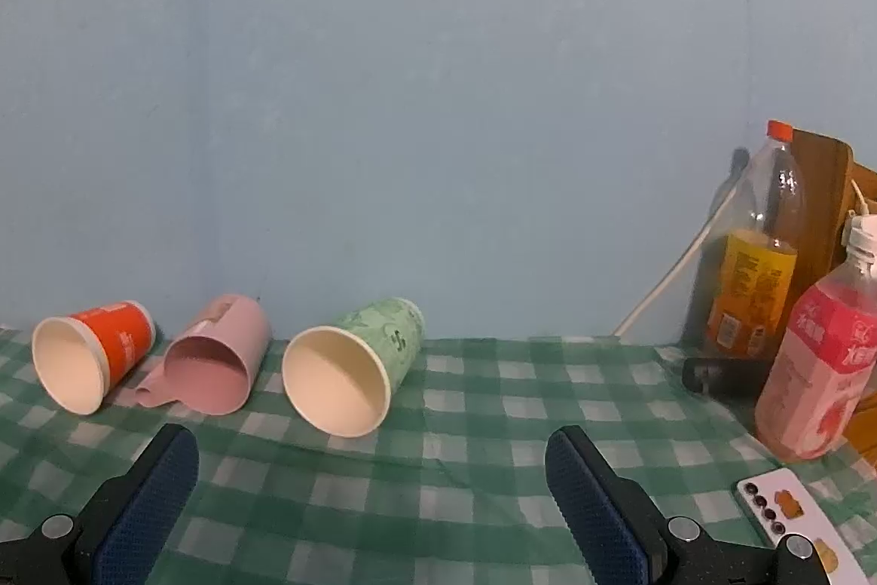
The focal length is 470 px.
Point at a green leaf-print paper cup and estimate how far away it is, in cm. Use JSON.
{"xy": [343, 369], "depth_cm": 36.8}
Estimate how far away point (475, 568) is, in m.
0.23
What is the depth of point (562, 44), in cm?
34.7
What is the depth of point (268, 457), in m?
0.32
